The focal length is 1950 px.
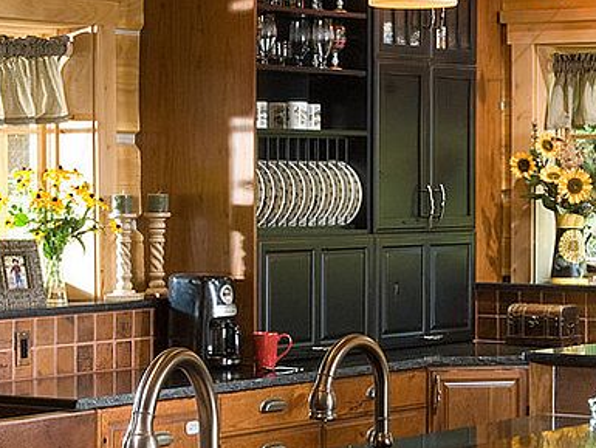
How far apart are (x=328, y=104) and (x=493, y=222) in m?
1.33

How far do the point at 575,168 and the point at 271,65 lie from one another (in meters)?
1.94

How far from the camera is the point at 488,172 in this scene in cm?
934

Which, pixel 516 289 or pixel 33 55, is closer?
pixel 33 55

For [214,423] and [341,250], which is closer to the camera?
[214,423]

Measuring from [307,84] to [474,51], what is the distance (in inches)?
34.9

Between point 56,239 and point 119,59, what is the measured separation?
1.01 m

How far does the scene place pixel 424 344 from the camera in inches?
337

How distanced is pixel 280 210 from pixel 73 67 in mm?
995

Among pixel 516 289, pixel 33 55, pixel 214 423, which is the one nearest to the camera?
pixel 214 423

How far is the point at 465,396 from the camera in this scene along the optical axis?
7926 mm

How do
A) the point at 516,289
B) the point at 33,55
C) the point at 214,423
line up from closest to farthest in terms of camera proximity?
1. the point at 214,423
2. the point at 33,55
3. the point at 516,289

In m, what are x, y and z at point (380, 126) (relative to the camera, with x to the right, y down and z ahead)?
(0.35, -0.42, 8.32)

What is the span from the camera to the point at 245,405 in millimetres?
6923

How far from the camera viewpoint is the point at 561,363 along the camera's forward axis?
653 cm

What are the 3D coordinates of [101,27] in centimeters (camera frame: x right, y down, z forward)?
(-78, -78, 783)

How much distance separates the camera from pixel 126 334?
7.48 m

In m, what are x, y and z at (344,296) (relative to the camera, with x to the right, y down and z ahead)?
(0.19, 0.30, 8.10)

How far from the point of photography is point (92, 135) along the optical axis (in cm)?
783

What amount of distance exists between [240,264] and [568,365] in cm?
167

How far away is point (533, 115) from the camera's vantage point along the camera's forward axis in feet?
30.6

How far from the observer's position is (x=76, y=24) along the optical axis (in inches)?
305
